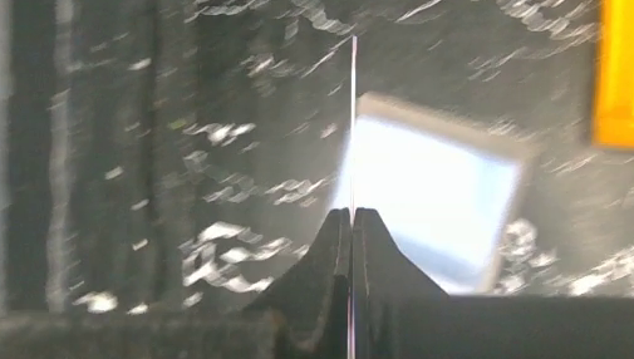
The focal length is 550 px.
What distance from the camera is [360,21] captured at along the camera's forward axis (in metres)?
0.33

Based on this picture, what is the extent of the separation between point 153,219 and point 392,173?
0.17 m

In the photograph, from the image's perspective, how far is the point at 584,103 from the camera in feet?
0.93

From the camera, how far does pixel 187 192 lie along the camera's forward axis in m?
0.37

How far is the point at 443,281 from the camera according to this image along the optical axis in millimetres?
300

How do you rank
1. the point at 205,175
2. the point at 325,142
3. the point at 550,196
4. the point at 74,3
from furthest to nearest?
the point at 74,3 > the point at 205,175 > the point at 325,142 > the point at 550,196

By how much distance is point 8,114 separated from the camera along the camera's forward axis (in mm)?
420

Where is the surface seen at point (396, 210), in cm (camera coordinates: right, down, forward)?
(4.5, 1.7, 30.8)

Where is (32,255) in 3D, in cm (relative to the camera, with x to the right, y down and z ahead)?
(-20.5, 5.4, 41.4)

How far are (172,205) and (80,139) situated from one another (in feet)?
0.28

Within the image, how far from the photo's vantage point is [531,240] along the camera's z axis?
29.5cm

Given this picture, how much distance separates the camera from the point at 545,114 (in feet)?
0.95

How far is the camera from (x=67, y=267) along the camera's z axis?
0.40 m

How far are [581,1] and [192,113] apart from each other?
24.8cm

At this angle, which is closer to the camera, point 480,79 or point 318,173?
point 480,79

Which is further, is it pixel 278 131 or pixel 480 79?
pixel 278 131

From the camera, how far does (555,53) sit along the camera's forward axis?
0.29m

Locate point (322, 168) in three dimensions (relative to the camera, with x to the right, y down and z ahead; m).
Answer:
(0.004, -0.007, 0.336)

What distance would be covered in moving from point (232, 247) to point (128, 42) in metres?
0.16

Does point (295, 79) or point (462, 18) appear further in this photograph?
point (295, 79)

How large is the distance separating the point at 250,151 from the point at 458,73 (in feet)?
0.46

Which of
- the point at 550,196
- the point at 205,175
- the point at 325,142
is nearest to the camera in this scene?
the point at 550,196

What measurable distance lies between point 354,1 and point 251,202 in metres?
0.14
